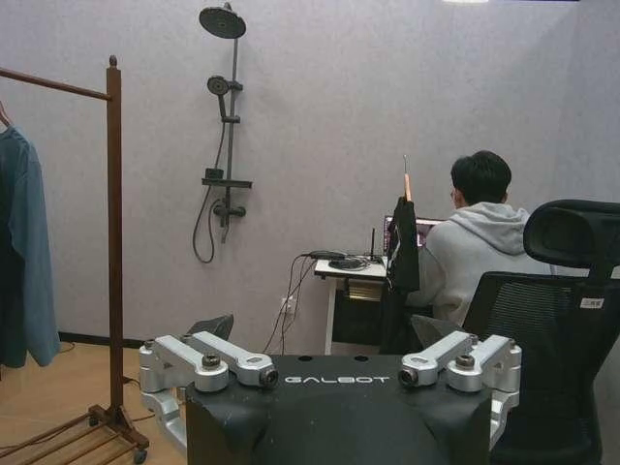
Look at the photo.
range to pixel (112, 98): 1.407 meters
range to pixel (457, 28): 2.078 meters
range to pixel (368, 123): 2.182 meters
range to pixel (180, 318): 2.432 meters
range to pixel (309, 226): 2.285 meters
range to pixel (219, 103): 2.134 meters
